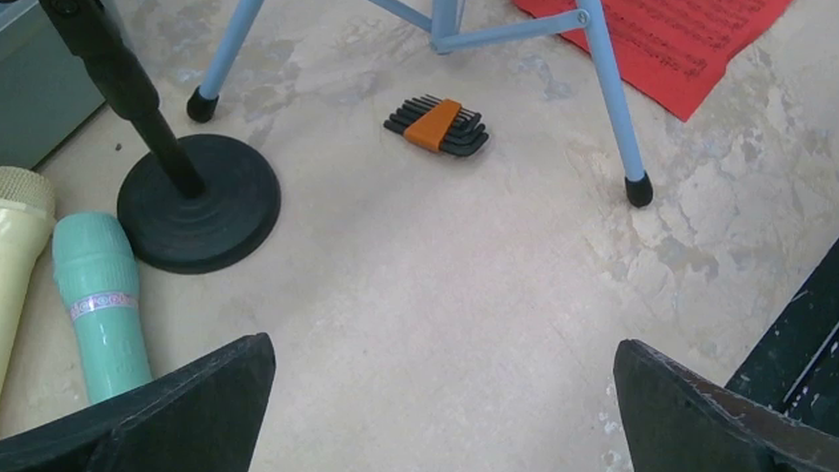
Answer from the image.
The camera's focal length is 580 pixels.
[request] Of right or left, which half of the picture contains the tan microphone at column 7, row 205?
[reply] left
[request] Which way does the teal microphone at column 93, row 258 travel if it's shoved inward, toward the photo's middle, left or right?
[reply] right
